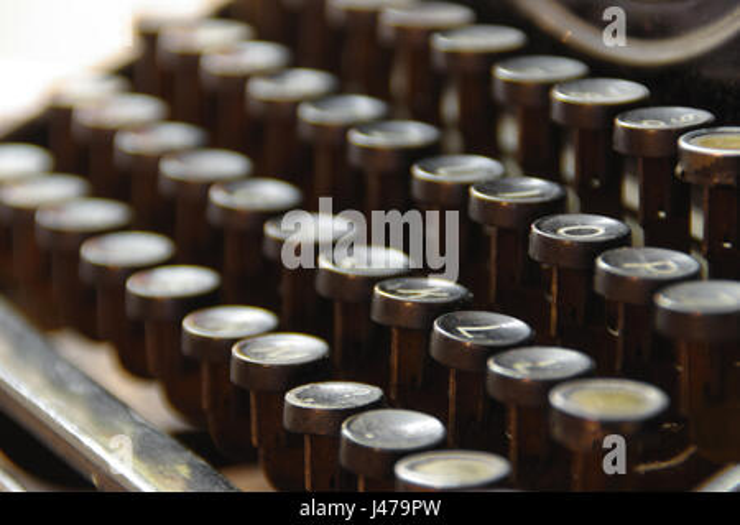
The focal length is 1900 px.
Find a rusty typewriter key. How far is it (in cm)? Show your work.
Pixel: (165, 326)
Edges: (166, 267), (188, 418)
Size in the image = √((188 − 166)² + (418 − 267)²) = 153 px
Actual size ≈ 2.3 cm
Depth = focal length × actual size / size in the image = 1900 × 2.3 / 153 = 28.6 cm
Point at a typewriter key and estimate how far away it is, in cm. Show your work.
Pixel: (216, 369)
Edges: (221, 306), (229, 456)
Size in the image = √((229 − 221)² + (456 − 306)²) = 150 px
Actual size ≈ 2.1 cm
Depth = focal length × actual size / size in the image = 1900 × 2.1 / 150 = 26.6 cm
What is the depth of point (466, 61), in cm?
29.0
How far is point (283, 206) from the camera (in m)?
0.292
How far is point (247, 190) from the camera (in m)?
0.300
